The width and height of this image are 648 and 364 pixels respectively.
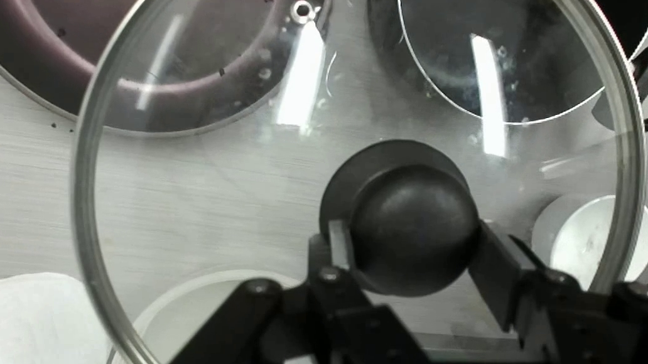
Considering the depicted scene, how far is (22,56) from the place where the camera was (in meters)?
0.406

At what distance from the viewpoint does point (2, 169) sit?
44.6 centimetres

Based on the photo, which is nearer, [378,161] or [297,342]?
[297,342]

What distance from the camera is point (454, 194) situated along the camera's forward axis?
155 millimetres

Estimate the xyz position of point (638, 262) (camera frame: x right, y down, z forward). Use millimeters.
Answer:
(354, 91, 515)

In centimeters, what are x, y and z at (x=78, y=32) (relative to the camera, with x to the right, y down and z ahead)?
(-21.8, -13.2, 41.7)

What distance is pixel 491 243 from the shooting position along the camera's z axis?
15.1cm

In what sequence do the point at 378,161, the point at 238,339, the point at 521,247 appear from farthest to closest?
the point at 378,161 → the point at 521,247 → the point at 238,339

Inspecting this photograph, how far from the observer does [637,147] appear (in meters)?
0.201

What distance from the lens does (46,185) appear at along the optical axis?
455 millimetres

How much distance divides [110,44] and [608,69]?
207 millimetres

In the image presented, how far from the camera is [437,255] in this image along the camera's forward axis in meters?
0.153

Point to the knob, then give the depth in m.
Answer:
(419, 224), 0.152 m

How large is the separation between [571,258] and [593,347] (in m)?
0.450

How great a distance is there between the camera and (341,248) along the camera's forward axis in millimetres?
142

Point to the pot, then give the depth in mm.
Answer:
[627,0], 448 mm

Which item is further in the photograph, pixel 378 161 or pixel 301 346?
pixel 378 161

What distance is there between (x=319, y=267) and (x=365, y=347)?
0.142 ft

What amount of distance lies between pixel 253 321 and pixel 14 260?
1.565 ft
